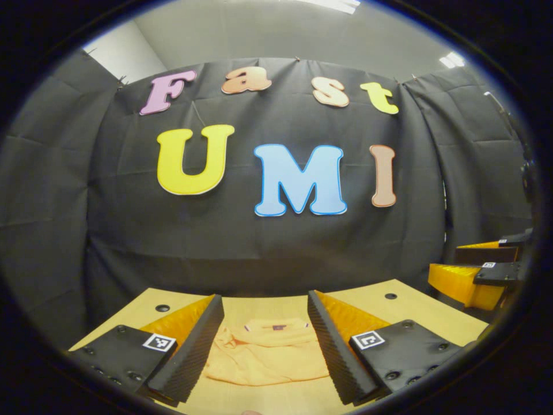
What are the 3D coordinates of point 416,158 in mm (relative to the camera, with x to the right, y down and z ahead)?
(765, -306, 750)

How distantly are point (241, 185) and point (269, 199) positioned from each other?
0.130 meters

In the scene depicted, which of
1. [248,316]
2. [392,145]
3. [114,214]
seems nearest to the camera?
[248,316]

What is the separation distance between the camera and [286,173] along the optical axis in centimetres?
72.6

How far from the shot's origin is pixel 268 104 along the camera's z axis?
753mm

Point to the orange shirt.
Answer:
(267, 358)

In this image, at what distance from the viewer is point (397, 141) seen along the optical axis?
78.2cm

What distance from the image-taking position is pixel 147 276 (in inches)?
25.32

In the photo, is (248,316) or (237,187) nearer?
(248,316)

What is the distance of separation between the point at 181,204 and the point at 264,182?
0.357 meters

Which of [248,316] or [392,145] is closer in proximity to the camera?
[248,316]

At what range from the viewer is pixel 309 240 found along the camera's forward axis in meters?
0.722

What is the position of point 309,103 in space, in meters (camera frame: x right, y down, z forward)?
(0.175, -0.593, 0.781)

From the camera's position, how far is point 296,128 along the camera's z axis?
2.488 feet

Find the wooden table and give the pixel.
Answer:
(414,312)

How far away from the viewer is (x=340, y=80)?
2.580 feet

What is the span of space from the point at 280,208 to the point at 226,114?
0.550 m

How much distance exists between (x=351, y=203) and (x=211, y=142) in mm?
676

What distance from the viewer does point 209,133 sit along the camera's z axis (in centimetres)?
71.9
